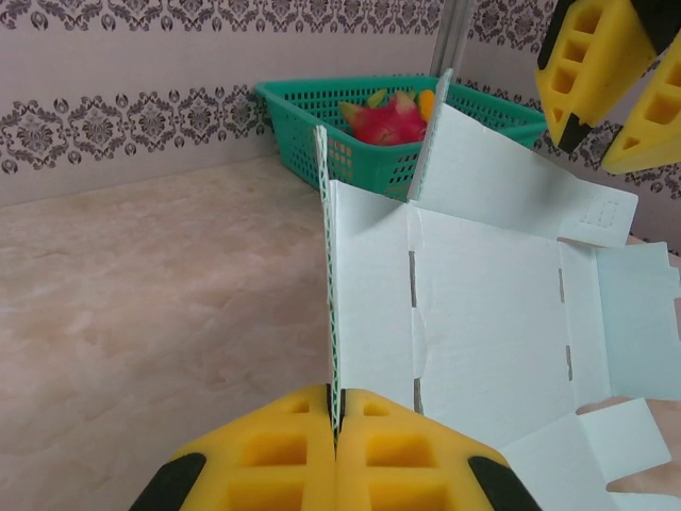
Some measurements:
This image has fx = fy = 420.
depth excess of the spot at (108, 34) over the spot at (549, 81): 24 cm.
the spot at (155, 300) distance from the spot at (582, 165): 63 cm.
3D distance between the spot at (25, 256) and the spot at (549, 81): 43 cm.
